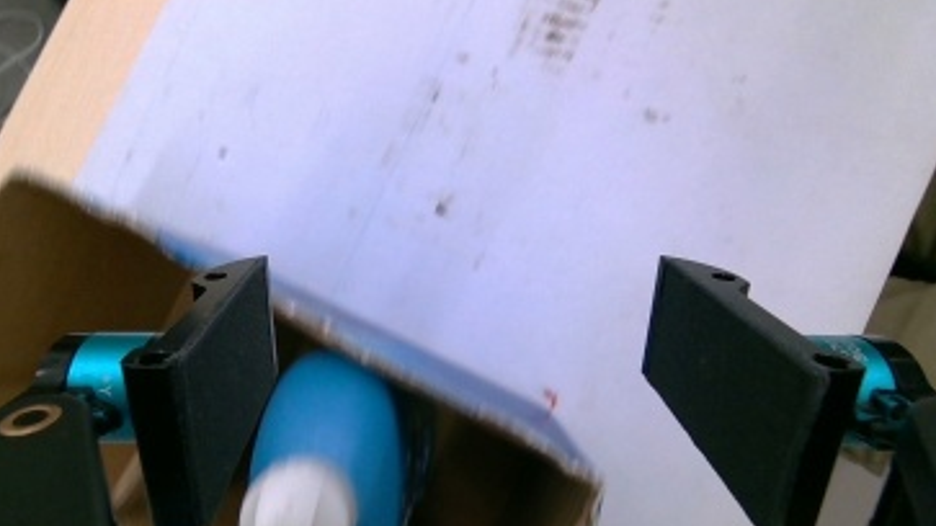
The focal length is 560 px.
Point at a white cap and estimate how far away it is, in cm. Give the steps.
Position in the image: (297, 519)
Endpoints: (241, 523), (354, 523)
Apparent span = 354 - 241 = 113 px
True span ~ 3.3 cm
Distance = focal length * true span / apparent span = 560 * 3.3 / 113 = 16.4 cm
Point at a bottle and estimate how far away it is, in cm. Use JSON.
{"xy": [326, 501], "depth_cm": 16.0}
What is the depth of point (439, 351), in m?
0.35
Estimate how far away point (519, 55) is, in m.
0.36
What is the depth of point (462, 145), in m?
0.36
